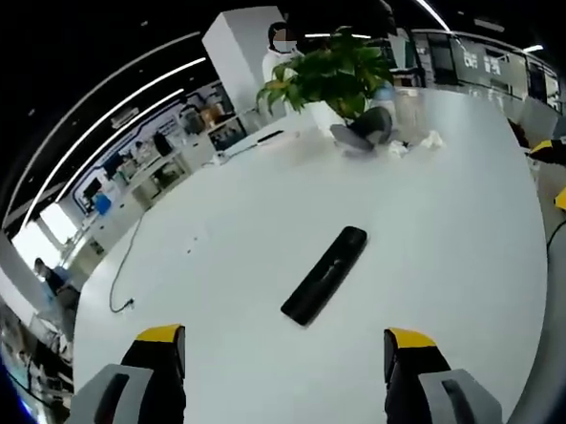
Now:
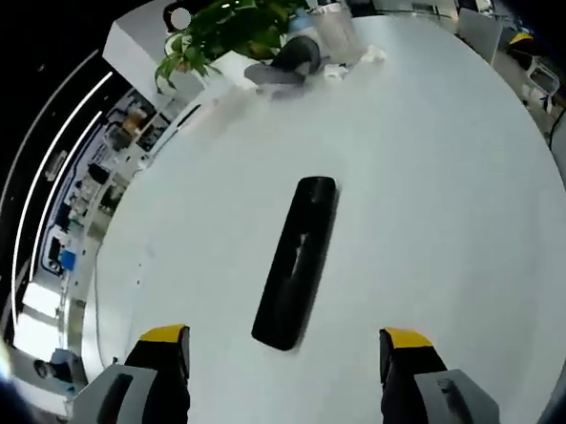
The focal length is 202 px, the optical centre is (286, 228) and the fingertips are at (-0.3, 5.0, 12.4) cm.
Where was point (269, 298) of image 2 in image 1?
[301, 289]
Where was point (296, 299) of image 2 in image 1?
[319, 295]
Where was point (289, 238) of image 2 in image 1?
[327, 259]
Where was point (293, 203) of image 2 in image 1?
[336, 240]
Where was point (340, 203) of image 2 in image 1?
[366, 249]
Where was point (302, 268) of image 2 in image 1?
[329, 278]
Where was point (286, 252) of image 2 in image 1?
[323, 266]
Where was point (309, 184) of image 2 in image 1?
[350, 231]
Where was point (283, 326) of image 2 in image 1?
[306, 308]
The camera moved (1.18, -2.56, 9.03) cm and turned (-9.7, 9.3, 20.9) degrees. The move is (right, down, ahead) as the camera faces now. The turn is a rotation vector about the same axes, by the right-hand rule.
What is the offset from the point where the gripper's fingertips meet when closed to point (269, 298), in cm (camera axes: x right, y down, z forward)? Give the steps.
In image 1: (301, 289)
Lens distortion: small
With the camera's turn undone = (301, 289) rotated by (9.7, -9.3, -20.9) degrees = (283, 250)
Shift in y = 250 - 298 = -48 px
Pixels from centre = 250 - 228 = 22 px
Depth = (focal length * move down - pixels from centre * move ahead) / shift = (202 * (-2.56) - 22 * 9.03) / (-48) = (-517.12 - 198.66) / (-48) = -715.78 / (-48) = 14.9 cm
Right of the camera: about -1.3 cm
Down from the camera: about 5.4 cm
From the fingertips = (right, down, depth) - fingertips = (-1.3, 5.4, 14.9) - (-0.3, 5.0, 12.4) = (-1.0, 0.4, 2.5) cm
Between the fingers? no
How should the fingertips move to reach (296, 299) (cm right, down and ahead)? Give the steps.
In image 1: (319, 295)
Lens distortion: small
With the camera's turn undone = (319, 295) rotated by (9.7, -9.3, -20.9) degrees = (300, 249)
Shift in y = 249 - 299 = -50 px
Pixels from centre = 249 - 228 = 21 px
Depth = (focal length * move down - pixels from centre * move ahead) / shift = (202 * (-2.56) - 21 * 9.03) / (-50) = (-517.12 - 189.63) / (-50) = -706.75 / (-50) = 14.1 cm
Right of the camera: about 0.7 cm
Down from the camera: about 5.2 cm
From the fingertips = (right, down, depth) - fingertips = (0.7, 5.2, 14.1) - (-0.3, 5.0, 12.4) = (1.0, 0.2, 1.7) cm
Between the fingers? no
